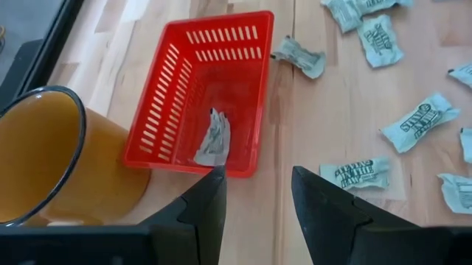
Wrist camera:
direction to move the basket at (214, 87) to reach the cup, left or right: left
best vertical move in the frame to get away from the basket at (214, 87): down
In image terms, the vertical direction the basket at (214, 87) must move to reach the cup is down.
